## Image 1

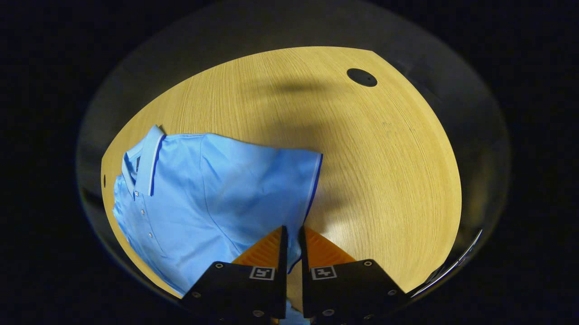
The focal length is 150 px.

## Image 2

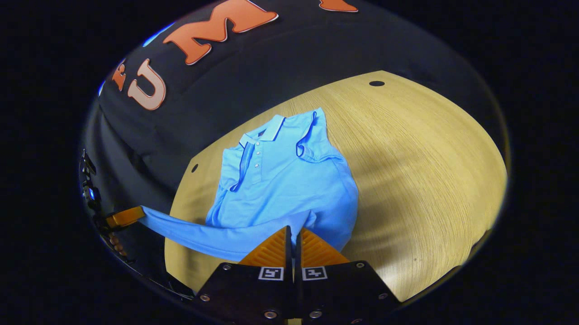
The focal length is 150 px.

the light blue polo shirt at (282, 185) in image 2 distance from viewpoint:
25.2 centimetres.
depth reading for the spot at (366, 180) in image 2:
18.9 centimetres.
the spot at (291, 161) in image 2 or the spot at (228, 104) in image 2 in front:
The spot at (291, 161) in image 2.
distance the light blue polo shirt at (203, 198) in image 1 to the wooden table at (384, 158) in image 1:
20.8 centimetres.
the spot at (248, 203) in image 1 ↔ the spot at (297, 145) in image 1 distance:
8.3 centimetres.
